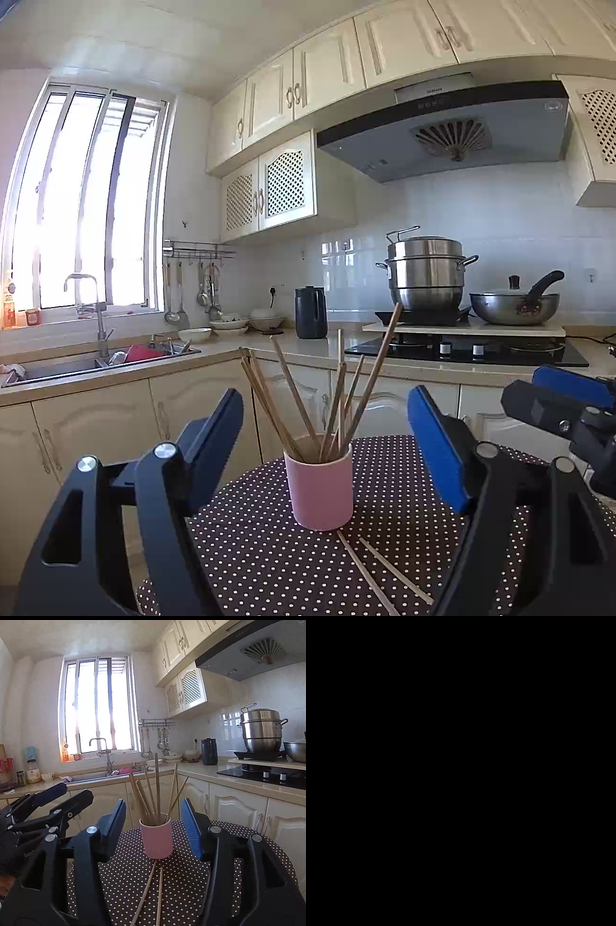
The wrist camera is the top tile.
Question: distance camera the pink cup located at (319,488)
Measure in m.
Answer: It's about 0.276 metres away.

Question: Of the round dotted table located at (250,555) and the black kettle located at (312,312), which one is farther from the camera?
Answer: It's the black kettle.

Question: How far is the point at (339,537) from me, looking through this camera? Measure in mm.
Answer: About 267 millimetres.

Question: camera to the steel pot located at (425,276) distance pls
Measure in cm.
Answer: It's roughly 87.4 centimetres from the lens.

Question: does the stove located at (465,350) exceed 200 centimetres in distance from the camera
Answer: No.

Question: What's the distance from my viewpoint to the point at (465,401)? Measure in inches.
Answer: I'd estimate 24.3 inches.

